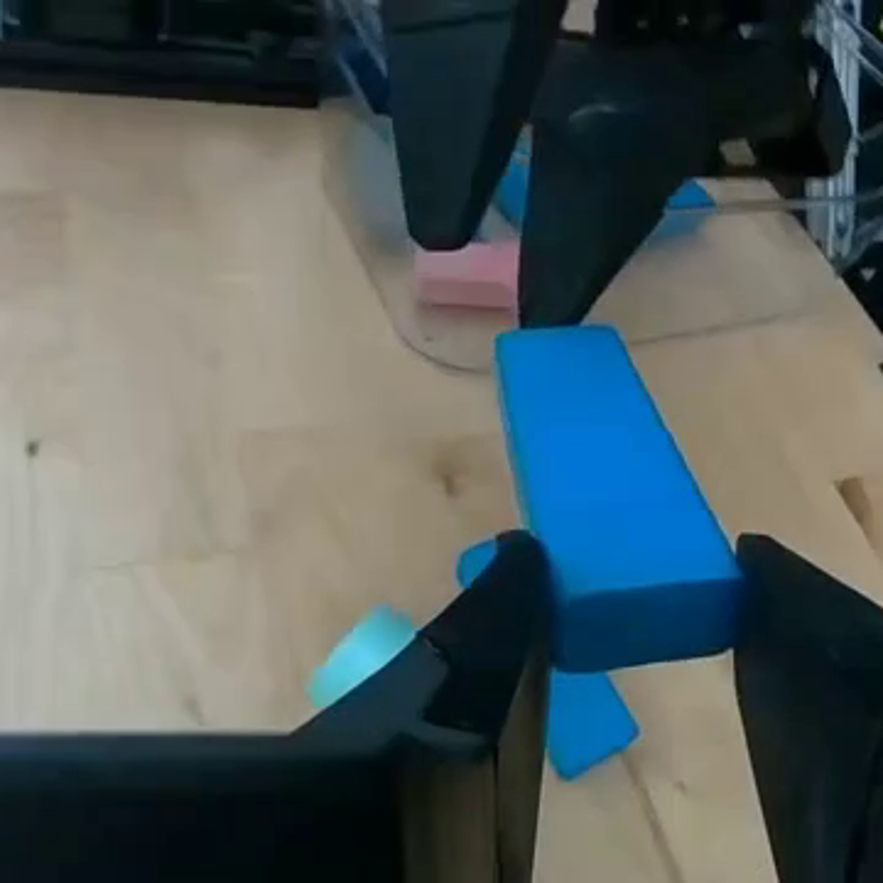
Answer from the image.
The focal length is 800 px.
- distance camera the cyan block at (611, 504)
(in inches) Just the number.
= 4.2
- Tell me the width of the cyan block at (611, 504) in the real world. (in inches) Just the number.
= 1.0
